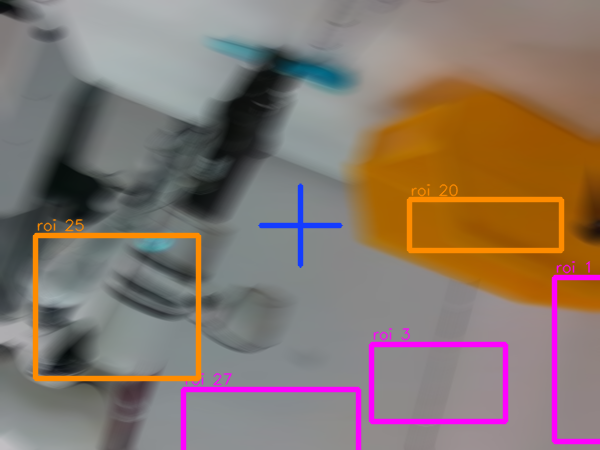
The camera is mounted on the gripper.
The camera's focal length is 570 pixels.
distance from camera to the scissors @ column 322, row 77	19 inches
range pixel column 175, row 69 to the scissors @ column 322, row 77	8 inches
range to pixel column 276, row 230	33 inches
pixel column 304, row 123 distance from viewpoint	25 inches
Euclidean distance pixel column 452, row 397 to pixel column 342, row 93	19 inches
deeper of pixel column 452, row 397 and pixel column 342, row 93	pixel column 452, row 397
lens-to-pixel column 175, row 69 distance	24 inches
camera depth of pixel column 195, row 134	79 inches
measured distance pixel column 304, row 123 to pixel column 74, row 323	64 inches
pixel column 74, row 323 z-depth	77 inches
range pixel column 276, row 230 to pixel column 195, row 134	50 inches
